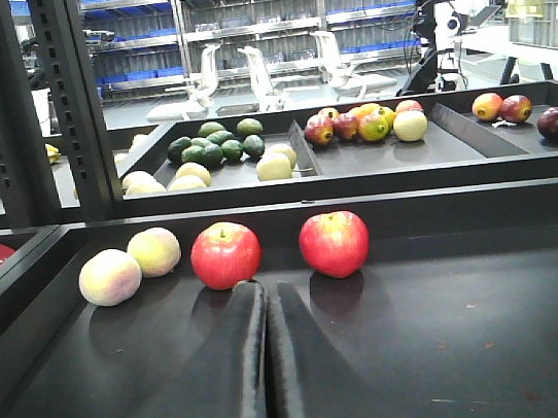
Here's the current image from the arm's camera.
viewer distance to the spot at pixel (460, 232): 81.5 cm
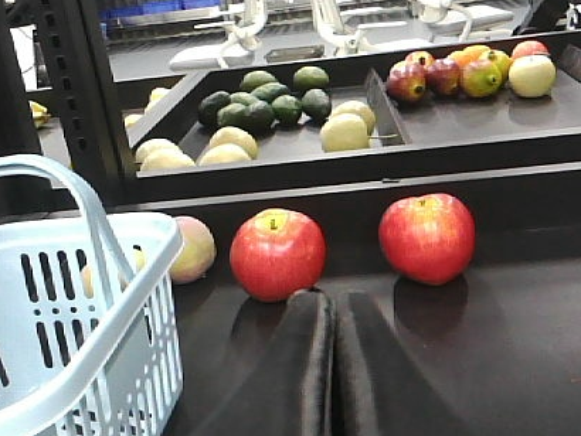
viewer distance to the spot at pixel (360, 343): 9.8 cm
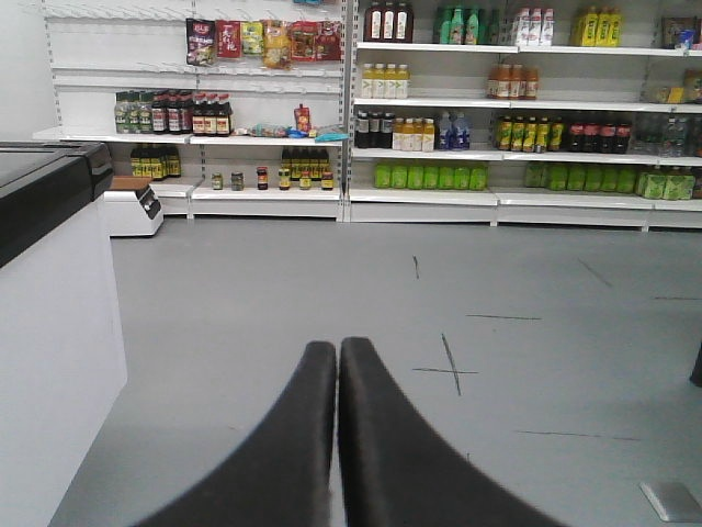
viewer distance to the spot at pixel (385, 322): 215.5 cm
